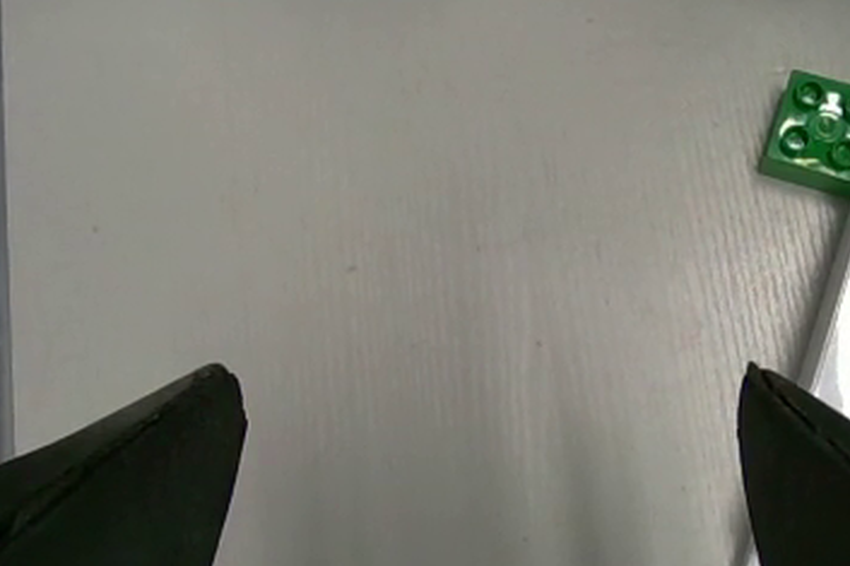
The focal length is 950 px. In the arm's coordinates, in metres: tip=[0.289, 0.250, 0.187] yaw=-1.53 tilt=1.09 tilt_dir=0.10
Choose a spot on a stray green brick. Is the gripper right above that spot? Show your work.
Stray green brick: pixel (824, 131)
Going straight down, the gripper lands at: (565, 435)
Error right in the picture ≈ 0.084 m
Error up in the picture ≈ 0.097 m
Picture right, in the arm's axes = (cos(yaw), sin(yaw)) = (cos(-1.53), sin(-1.53)) = (0.041, -0.999)
Picture up, in the arm's axes = (-sin(yaw), cos(yaw)) = (0.999, 0.041)
Move = error right * picture right + error up * picture up = 0.084 * (0.041, -0.999) + 0.097 * (0.999, 0.041) = (0.100, -0.080) m
Goal = tip + move = (0.289, 0.250) + (0.100, -0.080) = (0.389, 0.170) m
Distance to move = sqrt(0.100^2 + (-0.080)^2) = 0.128 m
Lined up (within 0.02 m)? 0.128 >= 0.02, so no
